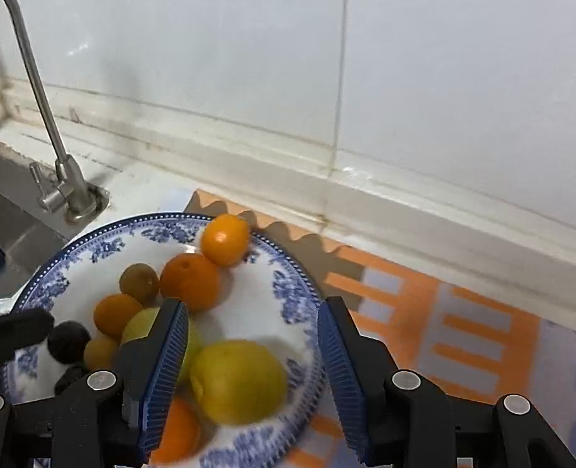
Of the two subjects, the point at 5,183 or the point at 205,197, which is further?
the point at 5,183

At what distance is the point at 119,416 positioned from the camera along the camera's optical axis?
0.233 ft

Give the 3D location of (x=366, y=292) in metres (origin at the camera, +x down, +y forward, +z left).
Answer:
(0.041, 0.265, -0.055)

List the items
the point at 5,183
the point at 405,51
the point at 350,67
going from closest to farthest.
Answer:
1. the point at 405,51
2. the point at 350,67
3. the point at 5,183

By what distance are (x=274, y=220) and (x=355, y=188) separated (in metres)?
0.067

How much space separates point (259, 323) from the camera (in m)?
0.243

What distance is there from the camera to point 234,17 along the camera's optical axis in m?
0.241

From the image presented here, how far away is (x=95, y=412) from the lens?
65 mm

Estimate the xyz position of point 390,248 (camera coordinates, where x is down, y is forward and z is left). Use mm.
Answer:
(12, 295, -80)

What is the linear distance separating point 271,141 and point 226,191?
0.204 ft

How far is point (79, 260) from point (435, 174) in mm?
271

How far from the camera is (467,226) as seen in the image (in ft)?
0.850

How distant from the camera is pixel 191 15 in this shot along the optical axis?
0.253 metres

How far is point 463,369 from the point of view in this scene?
8.83 inches

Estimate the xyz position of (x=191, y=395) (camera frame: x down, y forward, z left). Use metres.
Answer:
(0.092, 0.201, 0.053)

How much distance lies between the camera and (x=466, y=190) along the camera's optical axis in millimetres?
257

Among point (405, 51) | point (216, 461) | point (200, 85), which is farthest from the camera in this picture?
point (200, 85)

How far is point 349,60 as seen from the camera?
232 millimetres

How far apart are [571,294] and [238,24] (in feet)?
1.074

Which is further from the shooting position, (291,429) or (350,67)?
(350,67)

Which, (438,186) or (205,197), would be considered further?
(205,197)

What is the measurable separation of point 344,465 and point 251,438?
5.4 cm

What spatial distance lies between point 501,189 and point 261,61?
194 mm
